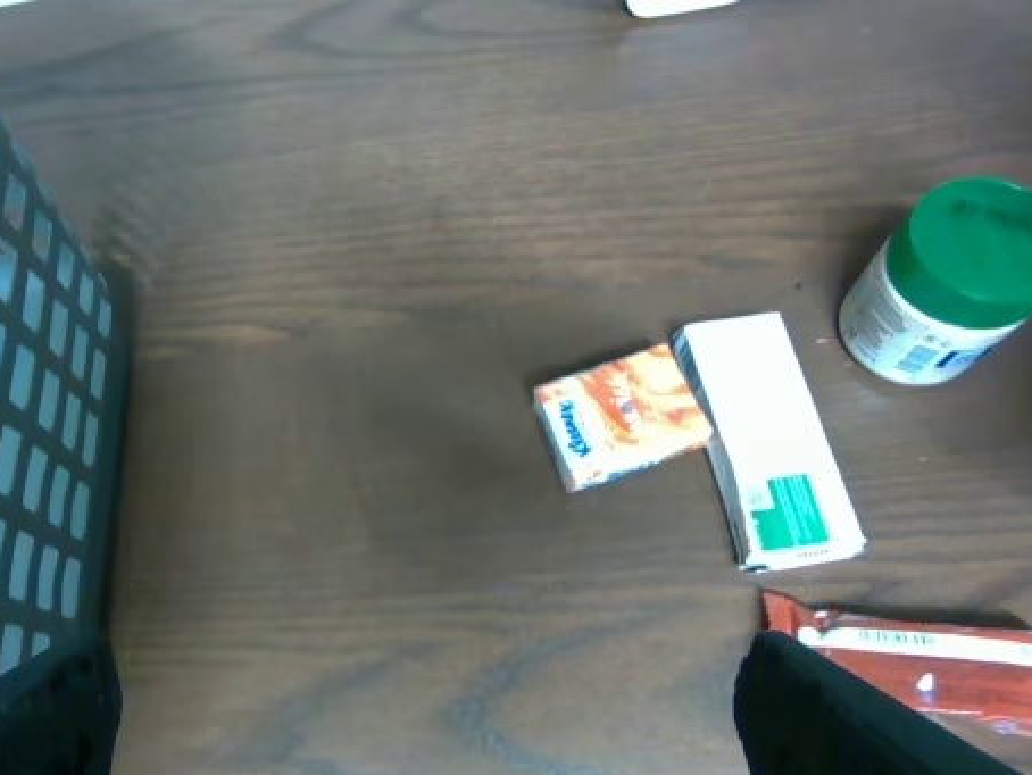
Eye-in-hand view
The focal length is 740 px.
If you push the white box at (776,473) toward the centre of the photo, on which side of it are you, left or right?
right
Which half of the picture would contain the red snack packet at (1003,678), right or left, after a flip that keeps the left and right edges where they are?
right
